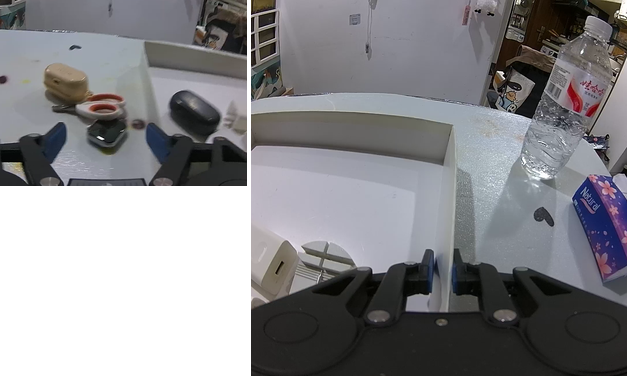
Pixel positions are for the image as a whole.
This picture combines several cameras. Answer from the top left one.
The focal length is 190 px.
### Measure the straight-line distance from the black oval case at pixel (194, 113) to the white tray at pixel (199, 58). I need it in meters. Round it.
Close to 0.20 meters.

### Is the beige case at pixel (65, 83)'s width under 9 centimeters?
yes

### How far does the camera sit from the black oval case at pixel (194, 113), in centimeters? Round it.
Approximately 22 centimeters.

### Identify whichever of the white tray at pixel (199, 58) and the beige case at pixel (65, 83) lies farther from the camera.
That's the white tray.

